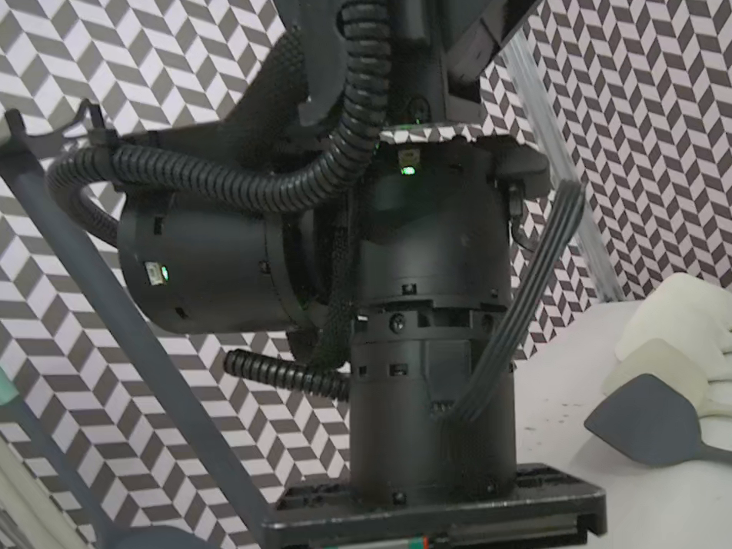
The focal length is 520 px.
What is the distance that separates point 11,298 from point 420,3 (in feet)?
1.954

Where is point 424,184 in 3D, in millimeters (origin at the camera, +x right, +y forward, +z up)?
(20, 163, 26)

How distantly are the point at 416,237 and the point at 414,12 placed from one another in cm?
5.8

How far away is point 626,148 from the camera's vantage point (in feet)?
2.408

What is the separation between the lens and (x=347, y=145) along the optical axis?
150mm

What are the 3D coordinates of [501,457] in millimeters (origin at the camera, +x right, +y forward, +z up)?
(44, 155, -55)

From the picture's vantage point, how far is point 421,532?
0.453 feet

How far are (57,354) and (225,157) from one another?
51.9cm

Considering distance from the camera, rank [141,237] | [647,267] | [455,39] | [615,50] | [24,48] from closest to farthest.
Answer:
1. [455,39]
2. [141,237]
3. [24,48]
4. [615,50]
5. [647,267]

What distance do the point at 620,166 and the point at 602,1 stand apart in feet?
0.719

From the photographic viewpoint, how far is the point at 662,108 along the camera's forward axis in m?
0.655

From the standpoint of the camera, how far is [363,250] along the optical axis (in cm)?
17.0

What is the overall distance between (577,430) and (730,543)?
0.214 m

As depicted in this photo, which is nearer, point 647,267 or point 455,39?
point 455,39

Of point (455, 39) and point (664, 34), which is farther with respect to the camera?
point (664, 34)

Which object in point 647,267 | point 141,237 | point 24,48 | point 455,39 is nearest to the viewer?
point 455,39

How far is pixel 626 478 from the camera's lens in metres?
0.394

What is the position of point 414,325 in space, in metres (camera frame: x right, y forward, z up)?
(0.016, 0.158, -0.015)

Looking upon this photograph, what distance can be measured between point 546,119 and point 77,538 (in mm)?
772

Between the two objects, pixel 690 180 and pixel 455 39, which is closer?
pixel 455 39

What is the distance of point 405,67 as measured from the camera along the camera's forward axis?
14.8 centimetres

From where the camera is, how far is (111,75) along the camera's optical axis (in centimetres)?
63.6

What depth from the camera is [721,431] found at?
0.377 metres
